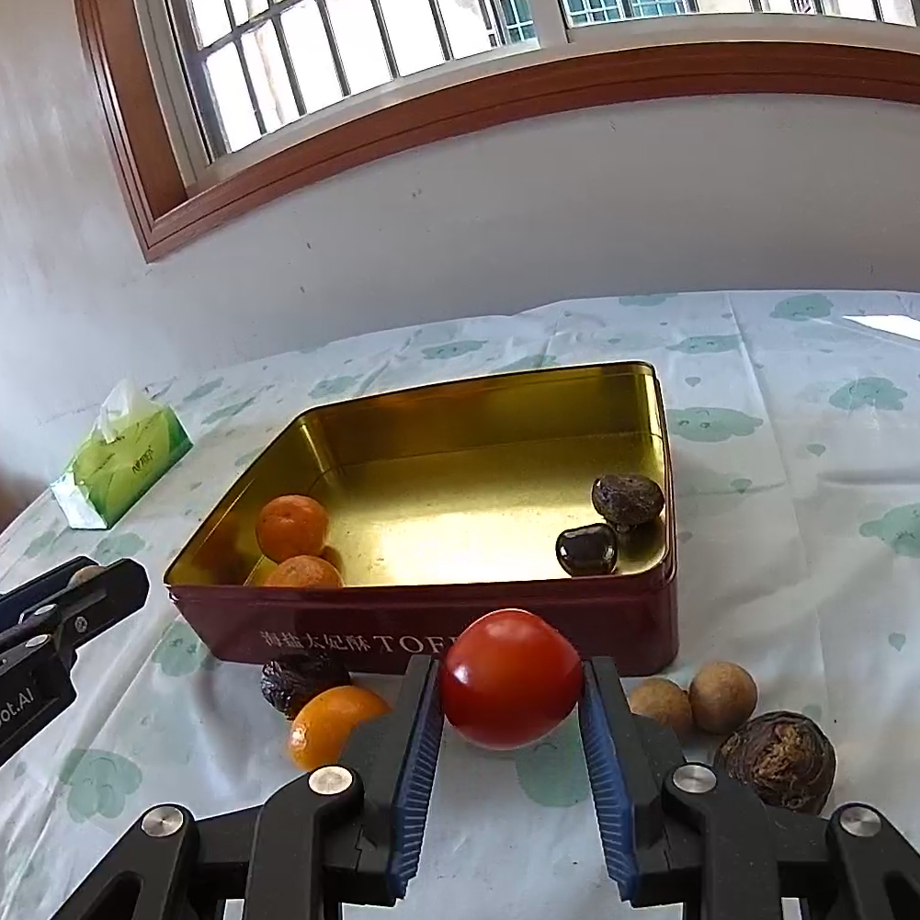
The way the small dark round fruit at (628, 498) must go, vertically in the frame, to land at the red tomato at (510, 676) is down.
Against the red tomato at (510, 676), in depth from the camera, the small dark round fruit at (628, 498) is farther.
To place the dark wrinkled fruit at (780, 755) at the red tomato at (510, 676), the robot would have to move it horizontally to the left in the image.
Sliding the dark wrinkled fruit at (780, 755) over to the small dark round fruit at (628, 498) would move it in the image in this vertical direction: up.
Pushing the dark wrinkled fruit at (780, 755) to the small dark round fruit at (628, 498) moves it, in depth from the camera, farther
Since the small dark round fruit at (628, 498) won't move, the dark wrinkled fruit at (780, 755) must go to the left in the image to meet it.
